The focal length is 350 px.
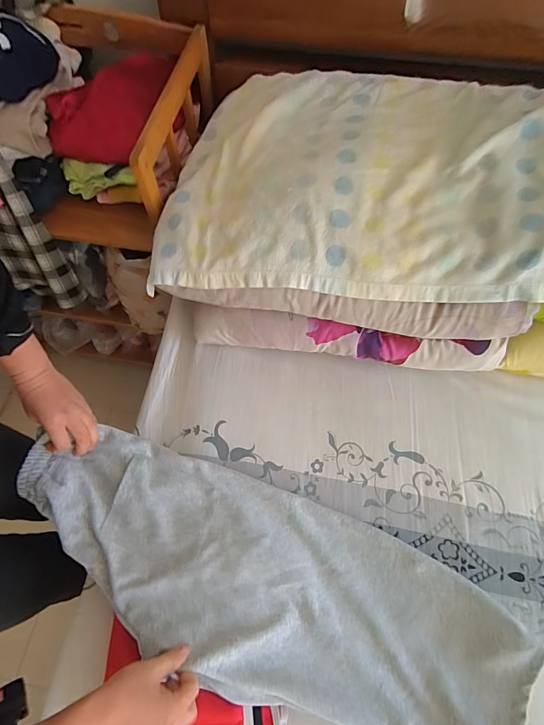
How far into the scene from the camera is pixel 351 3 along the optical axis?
611mm

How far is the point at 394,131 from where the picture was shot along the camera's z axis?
22.19 inches

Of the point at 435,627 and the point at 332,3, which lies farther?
the point at 332,3

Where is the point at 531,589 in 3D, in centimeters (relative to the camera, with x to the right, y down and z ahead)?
(38.4, 34.0, 49.0)

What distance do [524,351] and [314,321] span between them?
0.34m

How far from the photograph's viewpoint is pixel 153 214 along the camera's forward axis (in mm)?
601

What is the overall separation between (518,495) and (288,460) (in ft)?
1.22

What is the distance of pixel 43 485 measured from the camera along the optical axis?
17.48 inches

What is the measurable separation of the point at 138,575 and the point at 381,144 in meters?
0.68

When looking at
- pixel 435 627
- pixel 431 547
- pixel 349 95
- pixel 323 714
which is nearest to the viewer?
pixel 323 714

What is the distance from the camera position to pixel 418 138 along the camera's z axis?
55.7cm

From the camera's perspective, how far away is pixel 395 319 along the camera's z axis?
0.54 metres

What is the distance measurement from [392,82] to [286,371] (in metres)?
0.48

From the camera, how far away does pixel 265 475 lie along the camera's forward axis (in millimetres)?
556

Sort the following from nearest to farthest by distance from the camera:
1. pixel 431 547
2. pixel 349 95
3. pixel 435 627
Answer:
1. pixel 435 627
2. pixel 431 547
3. pixel 349 95

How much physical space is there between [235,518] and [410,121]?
63.7 centimetres

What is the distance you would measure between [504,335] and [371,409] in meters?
0.22

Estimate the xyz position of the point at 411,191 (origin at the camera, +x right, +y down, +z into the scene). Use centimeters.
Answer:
(19.5, -23.1, 52.9)

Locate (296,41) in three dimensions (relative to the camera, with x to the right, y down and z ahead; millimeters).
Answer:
(40, -526, 666)

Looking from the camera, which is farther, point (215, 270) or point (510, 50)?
point (510, 50)

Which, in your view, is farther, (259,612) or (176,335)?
(176,335)

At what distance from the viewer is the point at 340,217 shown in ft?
1.72

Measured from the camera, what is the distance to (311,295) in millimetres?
539
